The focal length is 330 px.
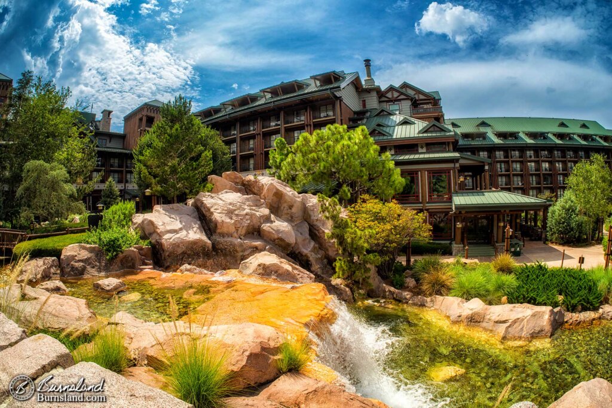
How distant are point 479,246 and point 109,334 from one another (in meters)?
26.3

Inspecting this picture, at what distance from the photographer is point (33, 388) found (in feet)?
10.8

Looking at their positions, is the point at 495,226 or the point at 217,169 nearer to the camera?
the point at 495,226

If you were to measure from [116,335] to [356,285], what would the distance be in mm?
12005

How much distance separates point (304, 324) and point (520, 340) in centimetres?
749

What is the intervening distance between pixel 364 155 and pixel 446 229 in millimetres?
10811

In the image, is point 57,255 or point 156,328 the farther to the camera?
point 57,255

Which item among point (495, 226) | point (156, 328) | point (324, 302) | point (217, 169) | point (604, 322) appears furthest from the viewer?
point (217, 169)

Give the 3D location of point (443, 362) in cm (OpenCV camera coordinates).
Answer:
(378, 437, 895)

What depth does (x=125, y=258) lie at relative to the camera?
1459 centimetres

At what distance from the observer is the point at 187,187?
71.7 feet

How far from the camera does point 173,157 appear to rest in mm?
21406

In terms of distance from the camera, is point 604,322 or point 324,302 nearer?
point 324,302

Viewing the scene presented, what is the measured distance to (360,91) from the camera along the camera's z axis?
41.8 m

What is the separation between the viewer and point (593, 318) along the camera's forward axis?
12008mm

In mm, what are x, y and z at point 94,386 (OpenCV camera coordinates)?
(-2149, 1854, 3312)

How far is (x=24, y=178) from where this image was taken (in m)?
19.7

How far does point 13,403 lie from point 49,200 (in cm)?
2124

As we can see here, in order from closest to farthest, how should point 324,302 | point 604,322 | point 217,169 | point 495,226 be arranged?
point 324,302 → point 604,322 → point 495,226 → point 217,169

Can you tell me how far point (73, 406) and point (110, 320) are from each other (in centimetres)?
256

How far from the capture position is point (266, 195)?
60.6 feet

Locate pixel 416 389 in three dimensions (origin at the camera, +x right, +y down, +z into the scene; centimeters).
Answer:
(258, 434, 762)

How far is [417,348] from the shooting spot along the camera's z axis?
9773 mm
